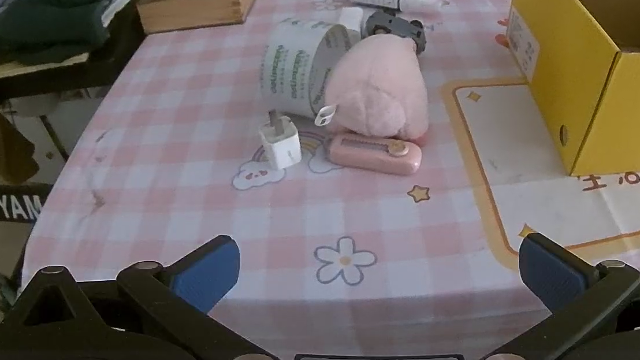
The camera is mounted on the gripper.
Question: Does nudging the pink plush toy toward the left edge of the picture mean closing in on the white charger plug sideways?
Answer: Yes.

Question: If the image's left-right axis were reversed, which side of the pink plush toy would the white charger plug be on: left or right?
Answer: Right.

